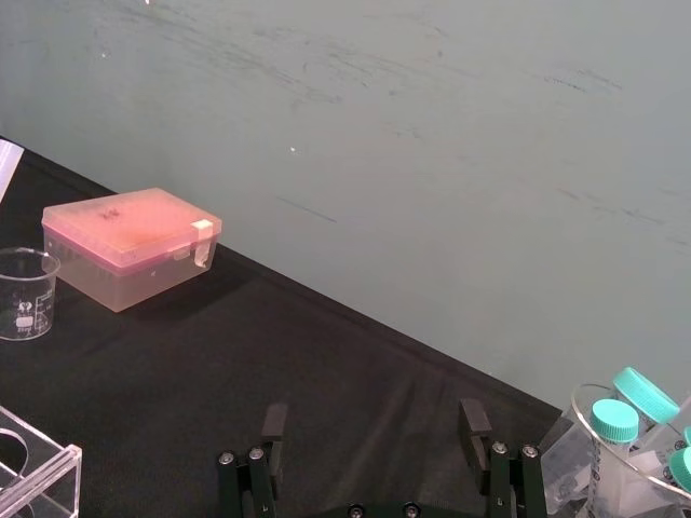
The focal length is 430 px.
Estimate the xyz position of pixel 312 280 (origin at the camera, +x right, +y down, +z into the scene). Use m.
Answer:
(-0.067, 0.025, 0.769)

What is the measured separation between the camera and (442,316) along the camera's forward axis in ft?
2.335

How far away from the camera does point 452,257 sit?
673mm

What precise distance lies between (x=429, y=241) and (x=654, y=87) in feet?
1.137

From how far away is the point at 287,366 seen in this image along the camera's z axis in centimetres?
33.5

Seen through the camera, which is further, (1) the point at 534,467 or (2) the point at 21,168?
(2) the point at 21,168

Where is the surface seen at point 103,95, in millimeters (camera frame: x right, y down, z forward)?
(-459, -318, 784)

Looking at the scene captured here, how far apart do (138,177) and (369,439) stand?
73.3cm

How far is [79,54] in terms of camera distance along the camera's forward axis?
30.35 inches

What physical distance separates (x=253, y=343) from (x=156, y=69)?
615 millimetres

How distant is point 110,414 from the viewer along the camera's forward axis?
0.816ft

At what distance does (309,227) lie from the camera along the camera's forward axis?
73.6 cm

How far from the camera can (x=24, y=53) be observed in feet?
2.656

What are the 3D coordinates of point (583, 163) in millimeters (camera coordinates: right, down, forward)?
(317, -139, 572)

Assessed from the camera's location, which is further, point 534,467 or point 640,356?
point 640,356

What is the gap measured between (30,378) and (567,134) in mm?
627

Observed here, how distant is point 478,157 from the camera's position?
0.612m

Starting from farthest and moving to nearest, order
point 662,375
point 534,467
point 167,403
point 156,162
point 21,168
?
point 156,162, point 662,375, point 21,168, point 167,403, point 534,467

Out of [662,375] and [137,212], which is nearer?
[137,212]

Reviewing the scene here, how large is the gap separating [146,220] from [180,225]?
2.7cm

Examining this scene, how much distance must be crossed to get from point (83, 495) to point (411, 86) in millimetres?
590

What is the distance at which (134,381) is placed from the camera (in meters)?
0.275

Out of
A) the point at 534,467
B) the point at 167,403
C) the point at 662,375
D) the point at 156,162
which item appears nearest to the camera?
the point at 534,467
